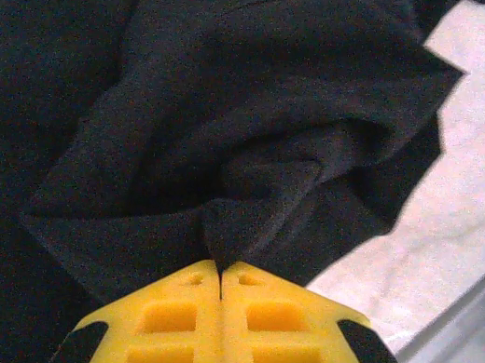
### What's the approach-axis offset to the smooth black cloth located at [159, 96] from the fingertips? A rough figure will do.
5 centimetres

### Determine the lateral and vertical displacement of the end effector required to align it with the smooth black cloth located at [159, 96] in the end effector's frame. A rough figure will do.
Left: 2 centimetres, then up: 3 centimetres

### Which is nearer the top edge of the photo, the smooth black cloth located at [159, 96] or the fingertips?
The smooth black cloth located at [159, 96]

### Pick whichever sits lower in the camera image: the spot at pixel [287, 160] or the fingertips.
The fingertips

